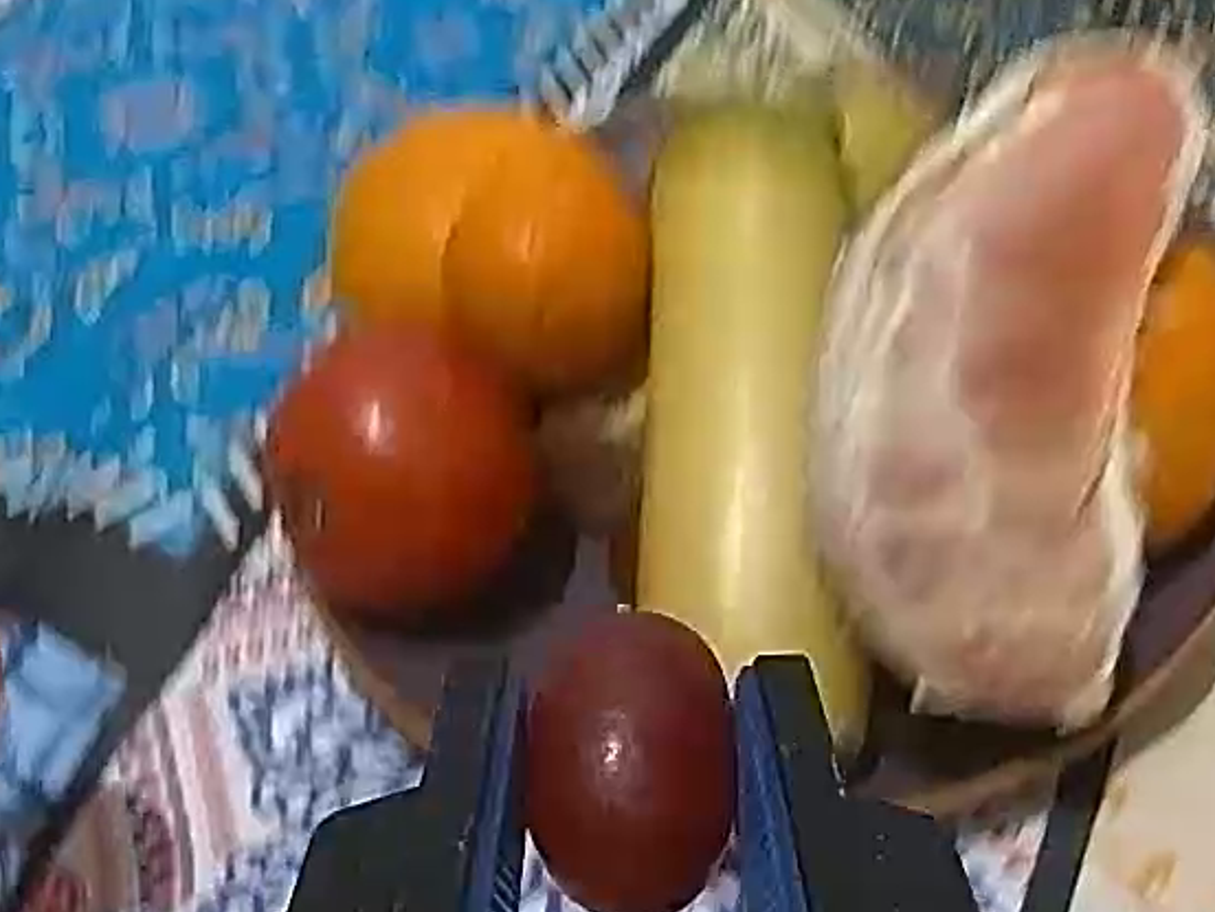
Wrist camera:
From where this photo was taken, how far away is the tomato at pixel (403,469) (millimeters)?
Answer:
Around 221 mm.
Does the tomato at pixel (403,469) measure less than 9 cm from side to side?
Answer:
Yes.
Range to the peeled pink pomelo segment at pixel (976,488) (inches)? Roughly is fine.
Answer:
Around 7 in.
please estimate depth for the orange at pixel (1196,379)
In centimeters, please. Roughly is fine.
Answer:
Around 20 cm.
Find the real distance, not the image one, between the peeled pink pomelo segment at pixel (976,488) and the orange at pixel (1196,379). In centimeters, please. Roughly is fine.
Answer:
Around 5 cm.
